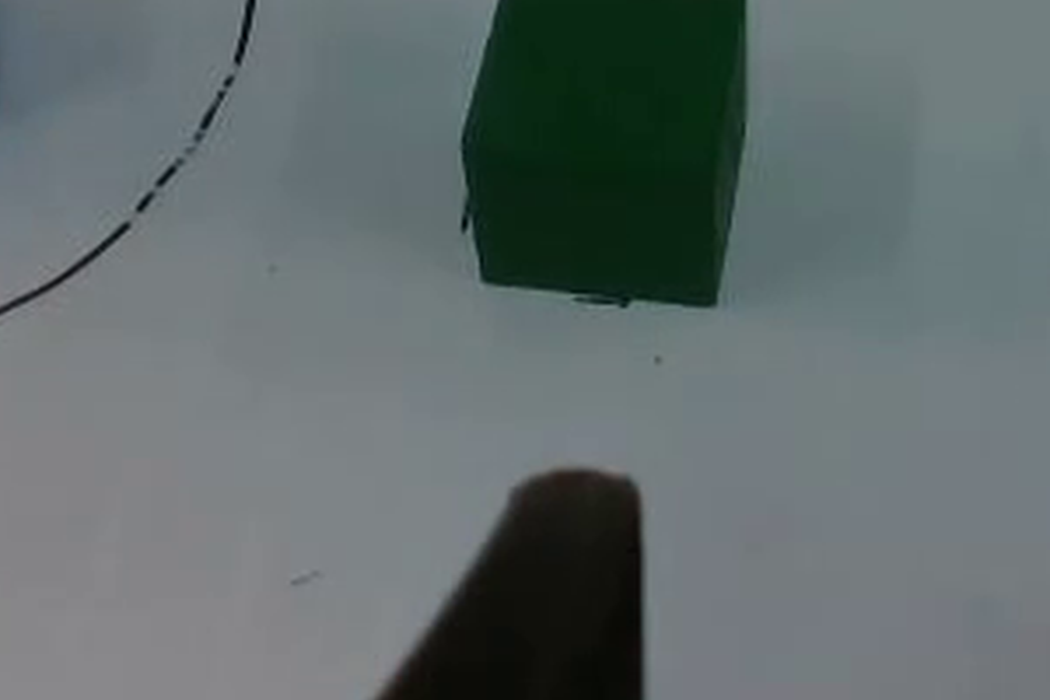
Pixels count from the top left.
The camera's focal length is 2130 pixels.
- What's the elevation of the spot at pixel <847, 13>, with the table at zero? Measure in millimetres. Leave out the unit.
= 0
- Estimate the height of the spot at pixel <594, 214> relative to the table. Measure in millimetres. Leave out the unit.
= 33
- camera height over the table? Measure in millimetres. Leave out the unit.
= 355
